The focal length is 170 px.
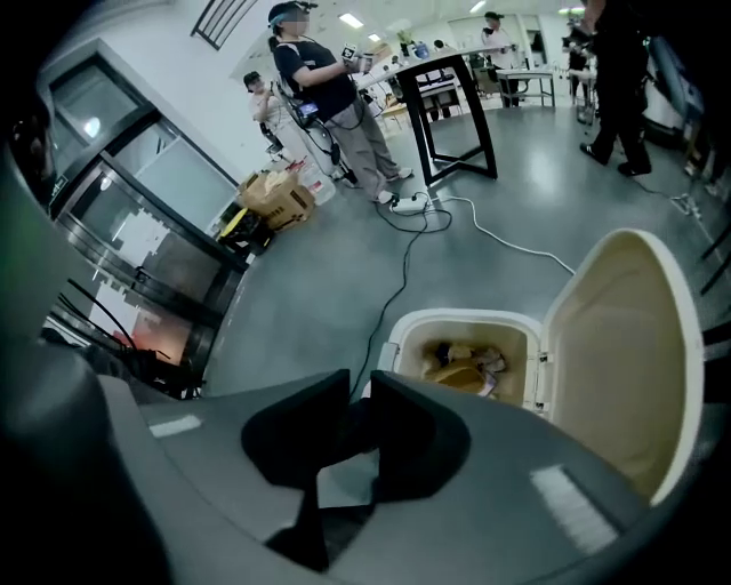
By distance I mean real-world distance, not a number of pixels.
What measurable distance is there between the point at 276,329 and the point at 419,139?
1546 millimetres

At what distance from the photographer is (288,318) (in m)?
1.148

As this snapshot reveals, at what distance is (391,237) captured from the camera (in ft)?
3.292

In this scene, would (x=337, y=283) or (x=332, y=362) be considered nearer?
(x=332, y=362)

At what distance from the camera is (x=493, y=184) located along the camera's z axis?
78.2cm

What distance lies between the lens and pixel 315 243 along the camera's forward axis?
143.1 cm

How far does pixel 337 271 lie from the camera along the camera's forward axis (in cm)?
110.8

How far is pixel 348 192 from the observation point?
1.627 metres

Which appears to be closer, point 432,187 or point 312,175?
point 432,187

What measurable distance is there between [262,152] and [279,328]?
8.438 feet

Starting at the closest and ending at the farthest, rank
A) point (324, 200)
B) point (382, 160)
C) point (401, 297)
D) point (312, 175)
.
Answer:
1. point (401, 297)
2. point (382, 160)
3. point (312, 175)
4. point (324, 200)

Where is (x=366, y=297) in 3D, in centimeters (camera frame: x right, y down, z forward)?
(2.2, 5.2, 88.9)

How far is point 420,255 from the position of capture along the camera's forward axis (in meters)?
0.833

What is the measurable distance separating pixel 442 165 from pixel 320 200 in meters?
1.301

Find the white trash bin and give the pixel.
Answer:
(457, 323)

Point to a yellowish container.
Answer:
(466, 373)

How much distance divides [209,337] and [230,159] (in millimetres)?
2327

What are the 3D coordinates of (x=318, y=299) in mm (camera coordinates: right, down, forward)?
(-277, 78, 1071)

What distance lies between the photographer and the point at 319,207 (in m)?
1.827
